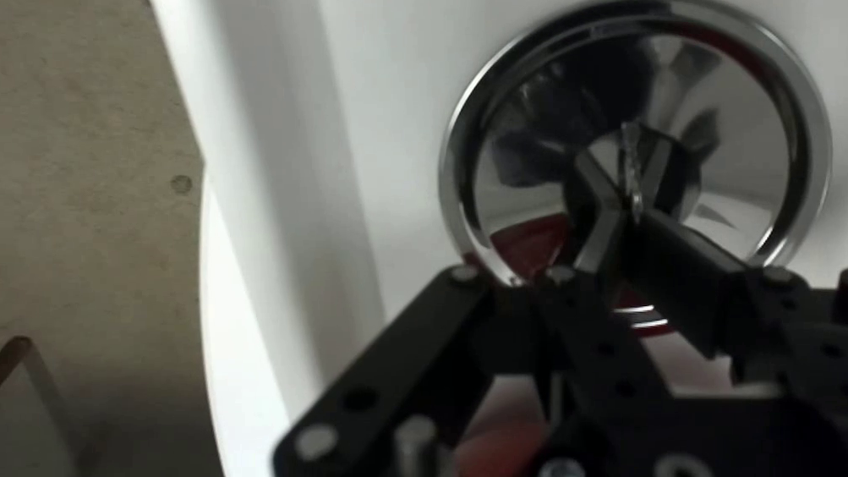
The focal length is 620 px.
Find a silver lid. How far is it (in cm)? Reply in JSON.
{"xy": [664, 64], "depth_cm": 15.6}
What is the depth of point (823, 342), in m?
0.10
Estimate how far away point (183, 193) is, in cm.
104.6
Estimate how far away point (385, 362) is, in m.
0.10
